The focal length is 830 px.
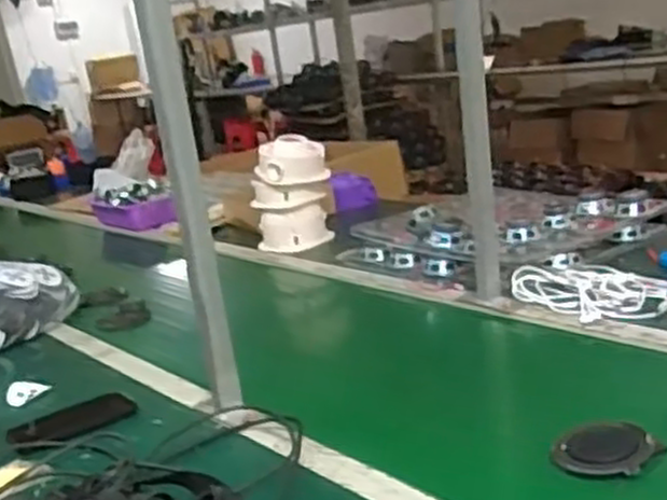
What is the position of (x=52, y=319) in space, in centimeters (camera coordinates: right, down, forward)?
(-47.5, 12.2, 140.9)

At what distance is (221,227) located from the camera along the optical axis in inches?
76.67

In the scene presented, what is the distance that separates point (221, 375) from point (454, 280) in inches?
19.31

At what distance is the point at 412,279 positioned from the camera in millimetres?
1381

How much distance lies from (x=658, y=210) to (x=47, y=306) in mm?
1026

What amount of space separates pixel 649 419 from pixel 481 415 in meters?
0.279

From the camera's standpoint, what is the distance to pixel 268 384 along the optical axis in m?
1.827

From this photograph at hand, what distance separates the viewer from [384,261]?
1486mm

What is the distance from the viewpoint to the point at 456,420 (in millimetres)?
1317

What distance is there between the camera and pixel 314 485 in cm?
76.3

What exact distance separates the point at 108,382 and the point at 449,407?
1.797 feet

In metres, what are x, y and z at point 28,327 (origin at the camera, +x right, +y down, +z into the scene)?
(-0.499, 0.130, 1.363)

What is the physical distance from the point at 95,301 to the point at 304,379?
0.479 metres

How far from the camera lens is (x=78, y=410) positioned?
106.5 centimetres

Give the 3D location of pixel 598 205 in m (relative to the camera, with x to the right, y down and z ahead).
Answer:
(0.442, -0.069, 1.404)

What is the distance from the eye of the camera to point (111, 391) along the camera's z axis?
110.3 cm

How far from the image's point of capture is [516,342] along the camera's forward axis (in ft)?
3.940
